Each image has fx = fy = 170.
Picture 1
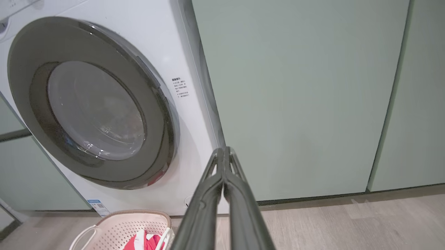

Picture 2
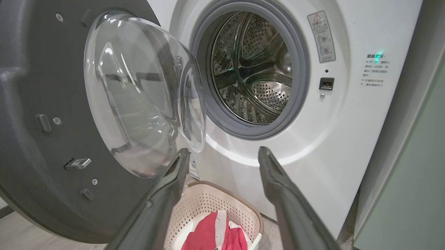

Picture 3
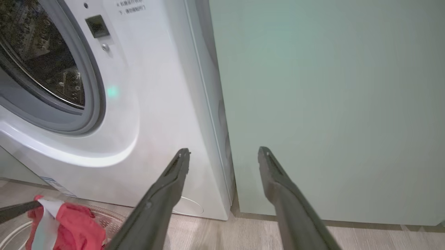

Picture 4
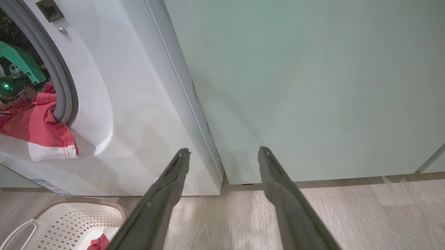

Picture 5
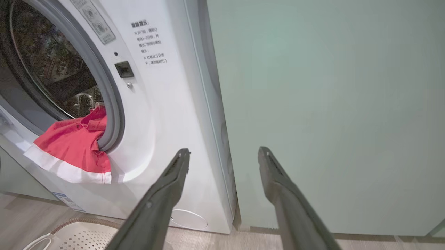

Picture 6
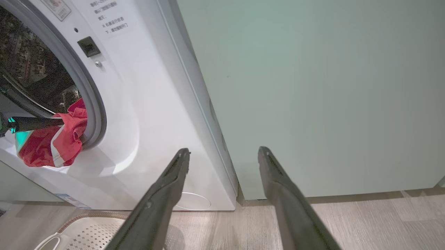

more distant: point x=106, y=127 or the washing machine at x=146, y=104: Point x=106, y=127
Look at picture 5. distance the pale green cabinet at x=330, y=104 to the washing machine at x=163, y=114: 22.8 cm
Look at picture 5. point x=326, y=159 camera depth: 26.2 cm
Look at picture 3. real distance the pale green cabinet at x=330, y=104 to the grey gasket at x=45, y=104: 56.1 cm
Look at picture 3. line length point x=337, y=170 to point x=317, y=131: 9.4 cm
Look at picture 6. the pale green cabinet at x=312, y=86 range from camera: 21.5 cm
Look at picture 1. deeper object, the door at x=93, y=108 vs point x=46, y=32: The door at x=93, y=108
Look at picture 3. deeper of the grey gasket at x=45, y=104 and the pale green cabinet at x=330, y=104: The grey gasket
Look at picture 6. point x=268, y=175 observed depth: 8.2 cm
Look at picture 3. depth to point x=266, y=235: 43.5 cm
